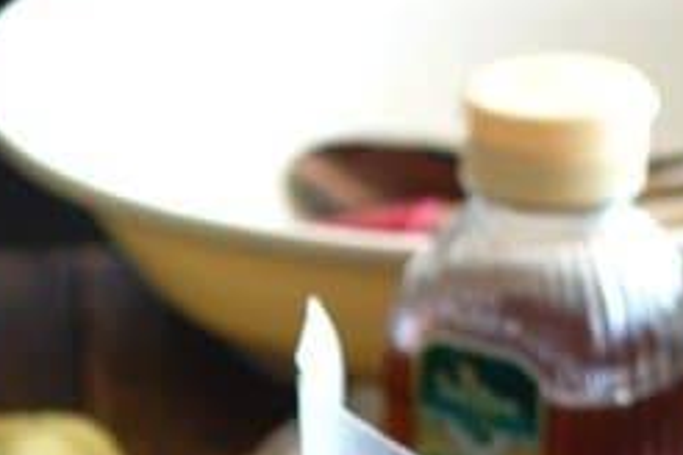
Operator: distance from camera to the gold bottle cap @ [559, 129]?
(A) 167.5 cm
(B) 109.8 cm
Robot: B
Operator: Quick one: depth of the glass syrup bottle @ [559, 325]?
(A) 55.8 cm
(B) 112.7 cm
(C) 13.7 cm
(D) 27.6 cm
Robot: B
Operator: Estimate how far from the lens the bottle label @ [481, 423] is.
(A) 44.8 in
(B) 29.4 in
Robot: A
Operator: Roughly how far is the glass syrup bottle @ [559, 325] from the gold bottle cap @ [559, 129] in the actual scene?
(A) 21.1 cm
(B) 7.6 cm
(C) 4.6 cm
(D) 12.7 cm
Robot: C
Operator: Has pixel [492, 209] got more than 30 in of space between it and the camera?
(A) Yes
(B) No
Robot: A
